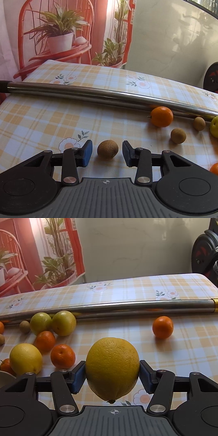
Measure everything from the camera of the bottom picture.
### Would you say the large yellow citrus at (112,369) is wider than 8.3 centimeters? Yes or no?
no

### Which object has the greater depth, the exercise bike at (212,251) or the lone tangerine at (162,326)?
the exercise bike

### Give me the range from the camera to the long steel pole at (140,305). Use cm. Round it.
28 centimeters

